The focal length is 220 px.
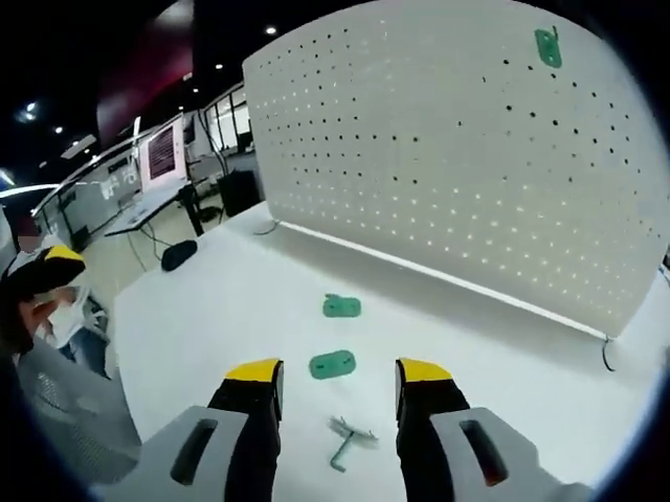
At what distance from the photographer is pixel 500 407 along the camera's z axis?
5.07 inches

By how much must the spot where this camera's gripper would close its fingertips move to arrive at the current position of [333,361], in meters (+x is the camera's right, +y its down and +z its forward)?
(-0.016, 0.044, 0.070)

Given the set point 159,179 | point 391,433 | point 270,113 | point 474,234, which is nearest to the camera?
point 391,433

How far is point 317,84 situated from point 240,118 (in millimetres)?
5822

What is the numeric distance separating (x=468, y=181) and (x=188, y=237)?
9.387 feet

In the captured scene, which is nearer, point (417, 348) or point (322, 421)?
point (322, 421)

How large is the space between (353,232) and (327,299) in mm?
129

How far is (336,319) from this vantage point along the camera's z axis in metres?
0.250

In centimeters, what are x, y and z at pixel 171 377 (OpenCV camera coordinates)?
(-20.5, 14.5, 18.3)

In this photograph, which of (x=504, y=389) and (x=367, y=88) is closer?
(x=504, y=389)

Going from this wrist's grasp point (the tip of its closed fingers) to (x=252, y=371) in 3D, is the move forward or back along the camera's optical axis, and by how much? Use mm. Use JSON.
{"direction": "back", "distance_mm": 45}

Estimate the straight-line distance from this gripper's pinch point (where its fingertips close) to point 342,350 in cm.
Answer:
8.5

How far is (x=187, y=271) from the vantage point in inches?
14.21

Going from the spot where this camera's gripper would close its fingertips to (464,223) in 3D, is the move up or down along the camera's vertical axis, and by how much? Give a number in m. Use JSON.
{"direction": "up", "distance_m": 0.097}

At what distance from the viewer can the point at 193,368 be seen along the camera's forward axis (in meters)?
0.197

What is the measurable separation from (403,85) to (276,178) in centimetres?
28.9

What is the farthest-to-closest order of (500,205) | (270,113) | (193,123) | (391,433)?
(193,123), (270,113), (500,205), (391,433)

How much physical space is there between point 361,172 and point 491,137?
171 mm

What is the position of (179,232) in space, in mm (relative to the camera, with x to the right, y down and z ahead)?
(-2172, -358, 2445)

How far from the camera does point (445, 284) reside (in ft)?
0.893

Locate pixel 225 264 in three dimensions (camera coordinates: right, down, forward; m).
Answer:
(-0.206, 0.010, 0.367)

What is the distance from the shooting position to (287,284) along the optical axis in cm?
30.7

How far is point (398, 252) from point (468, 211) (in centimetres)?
12.2

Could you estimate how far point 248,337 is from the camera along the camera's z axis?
237 mm

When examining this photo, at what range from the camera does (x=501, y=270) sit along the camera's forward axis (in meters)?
0.218

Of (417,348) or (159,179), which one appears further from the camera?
(159,179)

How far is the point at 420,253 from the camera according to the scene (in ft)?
0.946
